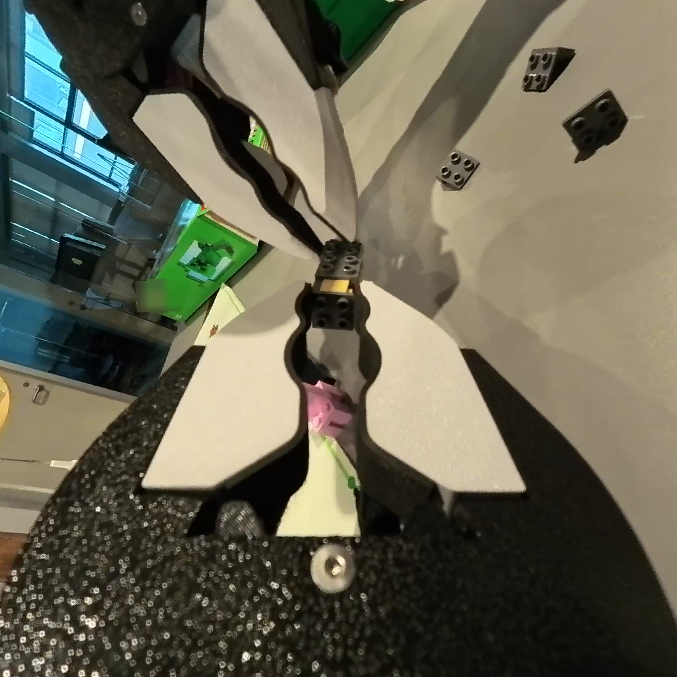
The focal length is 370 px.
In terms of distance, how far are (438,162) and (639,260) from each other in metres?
0.129

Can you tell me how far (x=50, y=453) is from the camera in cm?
306.5

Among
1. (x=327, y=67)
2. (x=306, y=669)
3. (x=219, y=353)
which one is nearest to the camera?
(x=306, y=669)

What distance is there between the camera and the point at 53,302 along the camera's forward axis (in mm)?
3455

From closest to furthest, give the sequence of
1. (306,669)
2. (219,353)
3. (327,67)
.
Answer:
(306,669), (219,353), (327,67)

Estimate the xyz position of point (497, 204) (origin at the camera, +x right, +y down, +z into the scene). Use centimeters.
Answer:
(7.1, -6.1, 16.4)

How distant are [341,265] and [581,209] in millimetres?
89

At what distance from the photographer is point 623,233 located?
4.69 inches

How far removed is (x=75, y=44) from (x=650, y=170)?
20.2 cm

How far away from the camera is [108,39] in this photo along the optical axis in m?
0.117

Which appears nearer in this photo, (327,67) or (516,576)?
(516,576)

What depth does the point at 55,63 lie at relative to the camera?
372.0 cm

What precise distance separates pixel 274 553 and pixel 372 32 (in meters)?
0.502

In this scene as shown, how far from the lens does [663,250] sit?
0.109 meters

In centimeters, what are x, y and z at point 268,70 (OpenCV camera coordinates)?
(-2.3, -8.8, 11.4)

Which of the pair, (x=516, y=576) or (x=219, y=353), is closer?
(x=516, y=576)

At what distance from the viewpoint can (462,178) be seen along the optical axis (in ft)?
0.600

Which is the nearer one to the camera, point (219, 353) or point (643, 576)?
point (643, 576)

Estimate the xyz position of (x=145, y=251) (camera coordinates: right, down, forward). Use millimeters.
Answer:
(-2038, -933, 3772)

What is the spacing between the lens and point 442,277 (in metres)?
0.175

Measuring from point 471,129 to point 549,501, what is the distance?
0.650 ft

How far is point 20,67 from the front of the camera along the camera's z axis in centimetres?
365.7

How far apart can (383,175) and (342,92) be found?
0.219 meters
